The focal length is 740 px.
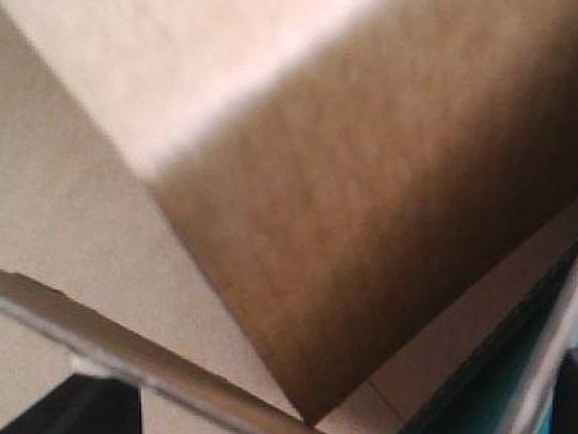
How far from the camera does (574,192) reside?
0.245 m

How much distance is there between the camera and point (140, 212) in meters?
0.315

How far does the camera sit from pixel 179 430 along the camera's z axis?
28.5cm

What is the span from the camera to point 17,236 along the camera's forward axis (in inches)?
13.14

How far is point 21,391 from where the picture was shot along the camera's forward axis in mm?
314

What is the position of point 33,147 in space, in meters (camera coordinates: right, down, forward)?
(-0.115, -0.031, 0.343)

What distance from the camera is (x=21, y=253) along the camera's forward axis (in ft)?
1.085

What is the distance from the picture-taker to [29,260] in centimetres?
32.8

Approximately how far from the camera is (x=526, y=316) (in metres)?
0.243

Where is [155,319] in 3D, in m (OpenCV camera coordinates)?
(-0.053, 0.041, 0.301)

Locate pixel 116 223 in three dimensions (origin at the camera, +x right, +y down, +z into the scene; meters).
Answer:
(-0.072, 0.002, 0.318)

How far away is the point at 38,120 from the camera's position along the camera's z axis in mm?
346
